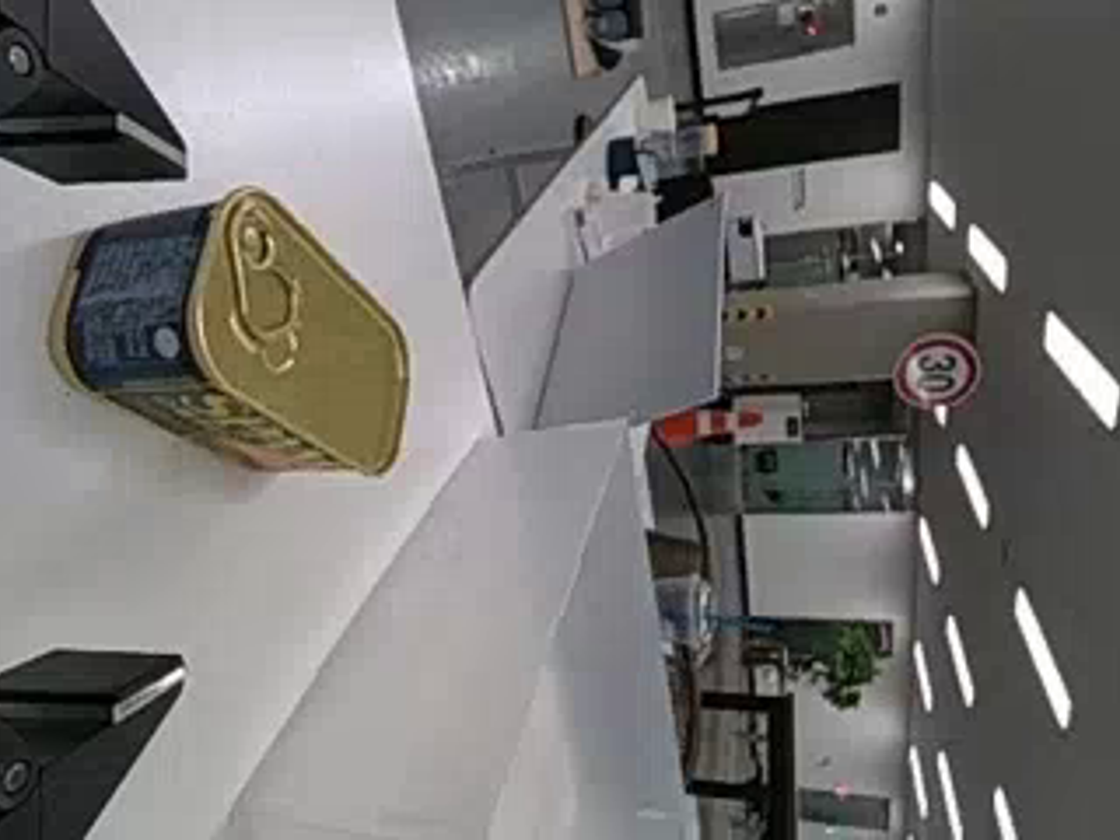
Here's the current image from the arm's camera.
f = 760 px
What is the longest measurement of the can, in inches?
approximately 4.2 in
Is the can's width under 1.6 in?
no
